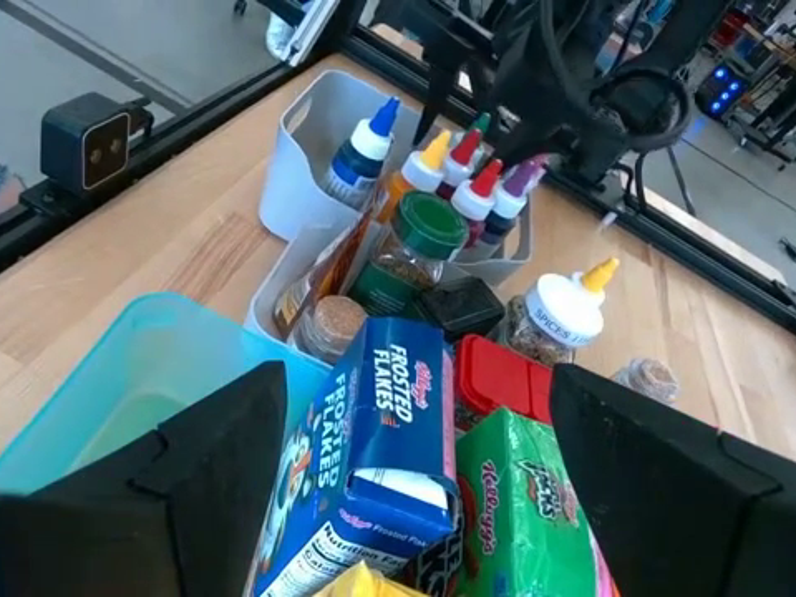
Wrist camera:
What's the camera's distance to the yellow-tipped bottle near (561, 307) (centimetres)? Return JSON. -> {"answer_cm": 29.8}
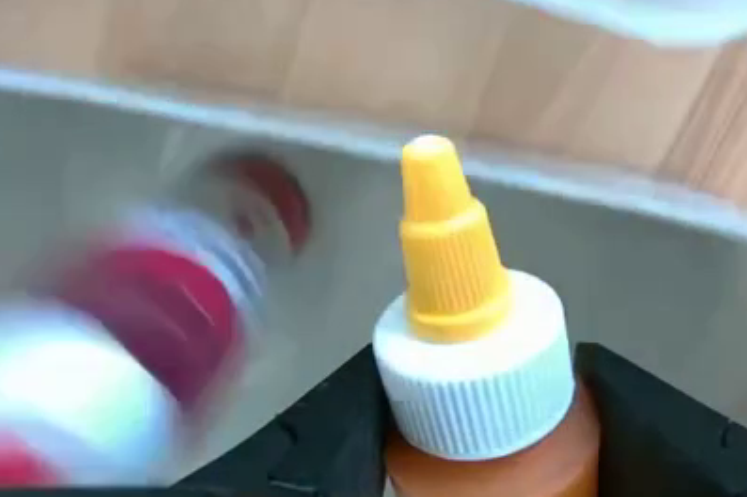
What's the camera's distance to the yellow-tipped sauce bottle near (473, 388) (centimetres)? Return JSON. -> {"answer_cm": 7.7}
